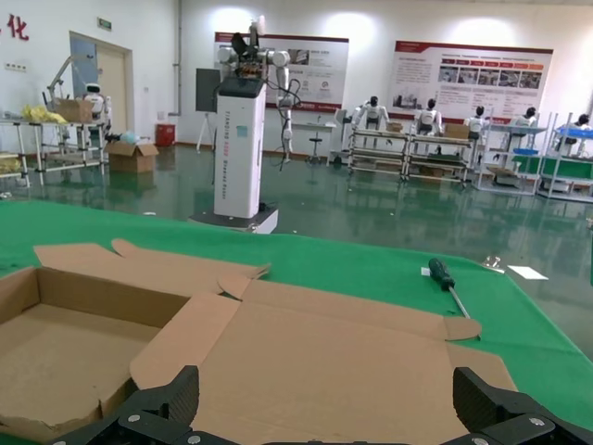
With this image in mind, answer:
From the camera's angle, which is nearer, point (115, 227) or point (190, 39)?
point (115, 227)

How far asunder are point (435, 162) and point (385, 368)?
6056mm

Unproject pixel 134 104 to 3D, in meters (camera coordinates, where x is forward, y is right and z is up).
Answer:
(6.234, -2.830, 2.080)

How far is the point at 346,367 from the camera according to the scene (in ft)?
1.233

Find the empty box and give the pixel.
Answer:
(55, 338)

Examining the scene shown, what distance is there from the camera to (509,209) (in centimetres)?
464.8

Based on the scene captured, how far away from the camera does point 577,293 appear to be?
2.545 m

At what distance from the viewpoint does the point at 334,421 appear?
303 mm

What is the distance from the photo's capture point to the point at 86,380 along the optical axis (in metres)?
0.362

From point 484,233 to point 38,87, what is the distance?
19.063ft

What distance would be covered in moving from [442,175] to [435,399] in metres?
6.169

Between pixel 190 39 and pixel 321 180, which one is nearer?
pixel 321 180

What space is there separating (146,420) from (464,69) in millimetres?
7045

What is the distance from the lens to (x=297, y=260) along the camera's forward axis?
71.6cm

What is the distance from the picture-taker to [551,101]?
589.1 centimetres

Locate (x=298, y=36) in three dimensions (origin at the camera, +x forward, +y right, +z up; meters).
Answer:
(6.291, 0.005, 3.275)

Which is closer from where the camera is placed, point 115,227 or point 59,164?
point 115,227

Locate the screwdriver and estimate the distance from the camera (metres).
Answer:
(447, 284), 0.638 metres

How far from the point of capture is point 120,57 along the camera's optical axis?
19.479ft
